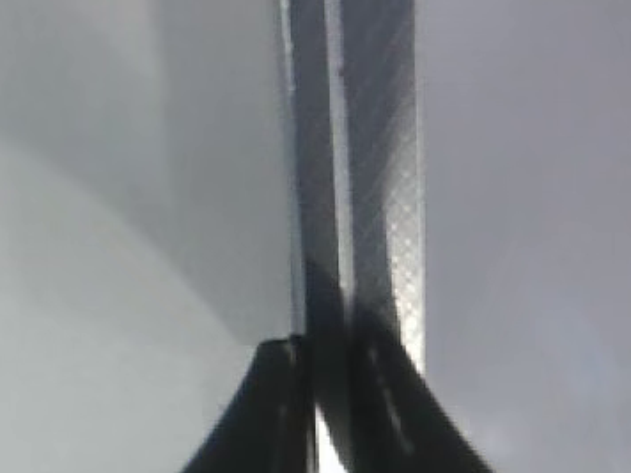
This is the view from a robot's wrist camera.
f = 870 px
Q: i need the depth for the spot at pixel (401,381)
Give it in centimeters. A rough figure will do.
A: 10 centimeters
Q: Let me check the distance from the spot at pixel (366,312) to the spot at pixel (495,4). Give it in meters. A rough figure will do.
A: 0.04 meters
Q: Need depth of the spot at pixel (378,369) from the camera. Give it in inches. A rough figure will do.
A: 4 inches
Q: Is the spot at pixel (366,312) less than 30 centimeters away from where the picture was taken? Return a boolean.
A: true
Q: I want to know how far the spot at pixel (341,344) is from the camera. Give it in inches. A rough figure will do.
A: 5 inches
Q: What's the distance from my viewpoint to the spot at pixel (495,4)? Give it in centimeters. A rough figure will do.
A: 10 centimeters
